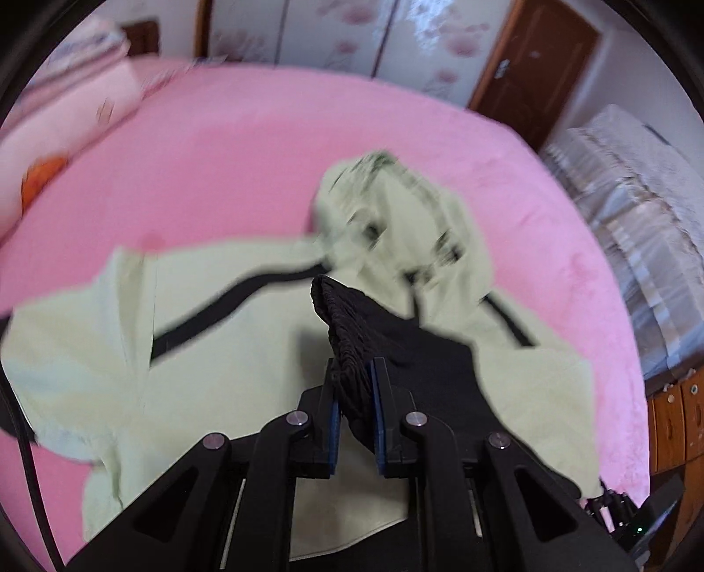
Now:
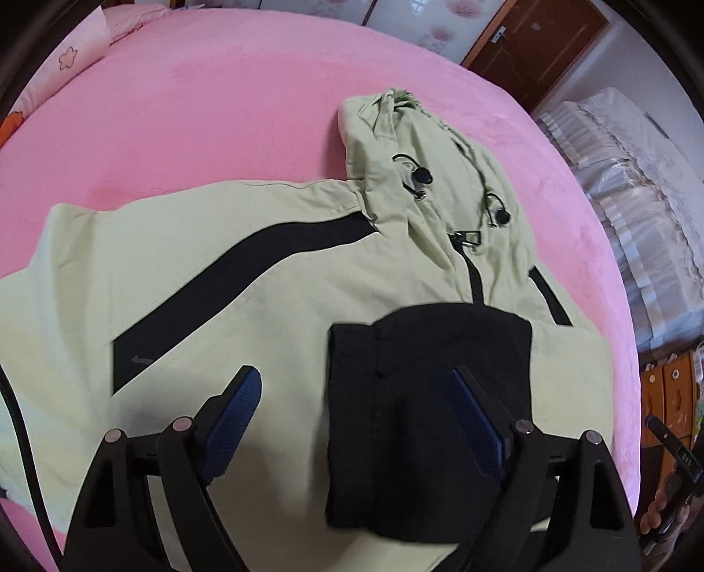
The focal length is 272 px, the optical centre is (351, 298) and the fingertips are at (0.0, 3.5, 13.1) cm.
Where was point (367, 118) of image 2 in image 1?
[341, 183]
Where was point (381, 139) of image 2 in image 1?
[349, 201]
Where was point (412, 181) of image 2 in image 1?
[364, 235]
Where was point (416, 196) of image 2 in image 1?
[368, 245]
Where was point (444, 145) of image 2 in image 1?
[411, 197]
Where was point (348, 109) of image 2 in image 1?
[326, 177]
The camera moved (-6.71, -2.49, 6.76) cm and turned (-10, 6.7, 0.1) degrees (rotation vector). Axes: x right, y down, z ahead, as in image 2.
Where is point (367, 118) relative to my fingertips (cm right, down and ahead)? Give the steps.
Same point in image 1: (341, 183)
Lens distortion: noticeable, but triangulation still works here
With the camera's turn undone = (341, 183) rotated by (10, -6.7, -0.1) degrees = (306, 120)
Disparity in x = 306 − 367 = -61 px
Pixels from centre = 306 − 351 = -45 px
Depth = (focal length × move right − pixels from centre × move ahead) / disparity = (272 × (-6.71) − (-45) × 6.76) / (-61) = (-1825.12 − (-304.2)) / (-61) = -1520.92 / (-61) = 24.9 cm
Right of the camera ≈ 1.7 cm
Down from the camera ≈ -19.7 cm
Offset = (right, down, depth) − fingertips = (1.7, -19.7, 24.9) − (0.0, 3.5, 13.1) = (1.7, -23.2, 11.8) cm
Between the fingers? no
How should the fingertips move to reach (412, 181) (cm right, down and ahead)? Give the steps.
Same point in image 1: (364, 235)
Lens distortion: small
With the camera's turn undone = (364, 235) rotated by (10, -6.7, -0.1) degrees = (332, 182)
Disparity in x = 332 − 412 = -80 px
Pixels from centre = 332 − 351 = -19 px
Depth = (focal length × move right − pixels from centre × move ahead) / disparity = (272 × (-6.71) − (-19) × 6.76) / (-80) = (-1825.12 − (-128.44)) / (-80) = -1696.68 / (-80) = 21.2 cm
Right of the camera ≈ 5.2 cm
Down from the camera ≈ -9.9 cm
Offset = (right, down, depth) − fingertips = (5.2, -9.9, 21.2) − (0.0, 3.5, 13.1) = (5.2, -13.4, 8.1) cm
Between the fingers? no
